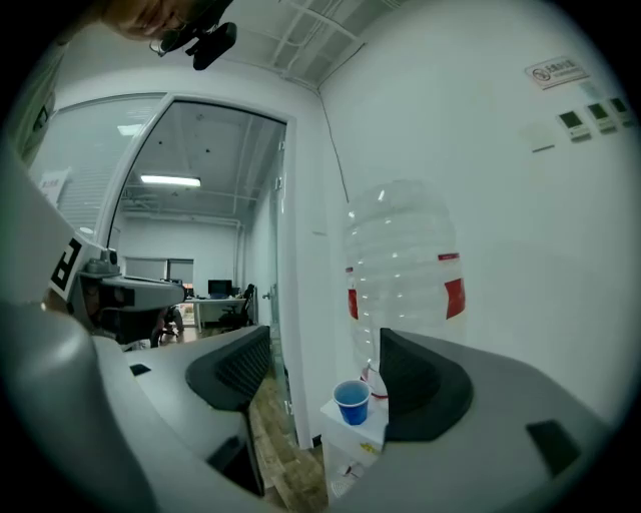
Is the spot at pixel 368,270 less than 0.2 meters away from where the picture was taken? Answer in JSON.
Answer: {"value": false}
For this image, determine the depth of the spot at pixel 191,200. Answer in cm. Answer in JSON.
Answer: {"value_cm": 309.6}
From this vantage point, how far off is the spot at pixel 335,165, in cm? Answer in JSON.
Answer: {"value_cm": 86.0}
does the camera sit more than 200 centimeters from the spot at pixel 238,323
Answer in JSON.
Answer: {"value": true}
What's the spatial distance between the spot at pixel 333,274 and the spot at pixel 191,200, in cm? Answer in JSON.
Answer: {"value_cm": 438.7}
